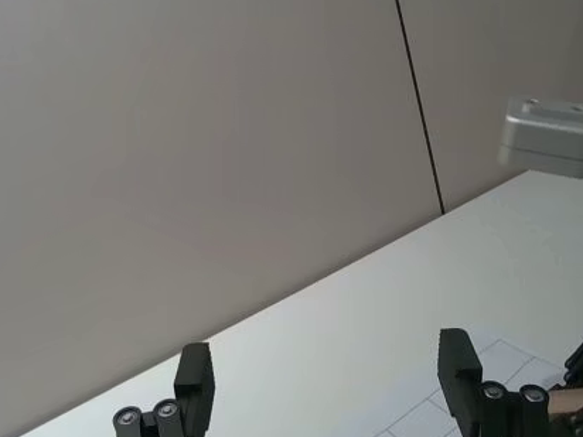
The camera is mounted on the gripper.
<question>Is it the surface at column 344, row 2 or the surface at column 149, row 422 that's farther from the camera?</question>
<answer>surface at column 344, row 2</answer>
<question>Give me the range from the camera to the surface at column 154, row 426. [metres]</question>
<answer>0.162</answer>
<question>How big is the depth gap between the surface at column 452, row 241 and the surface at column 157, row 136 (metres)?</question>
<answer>0.102</answer>
